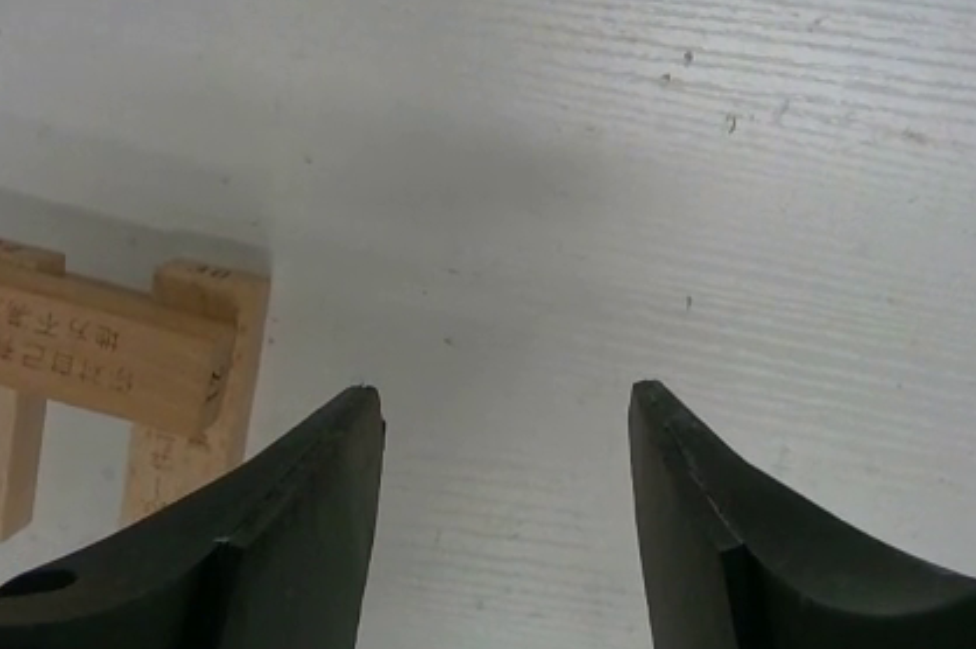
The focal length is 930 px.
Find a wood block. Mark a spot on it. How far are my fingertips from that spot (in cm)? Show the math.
Where the fingertips would meet: pixel (504, 404), depth ≈ 14.9 cm
Wood block: pixel (78, 342), depth ≈ 20.5 cm
Forward = object depth − fingertip depth = 20.5 − 14.9 = 5.6 cm
Right of the fingertips ≈ -9.7 cm
Down from the fingertips ≈ -0.6 cm
Total distance = √(forward² + right² + down²) = √(5.6² + (-9.7)² + (-0.6)²) = 11.2 cm
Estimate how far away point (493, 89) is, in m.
0.219
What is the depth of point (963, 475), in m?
0.231
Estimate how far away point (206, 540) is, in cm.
8.5
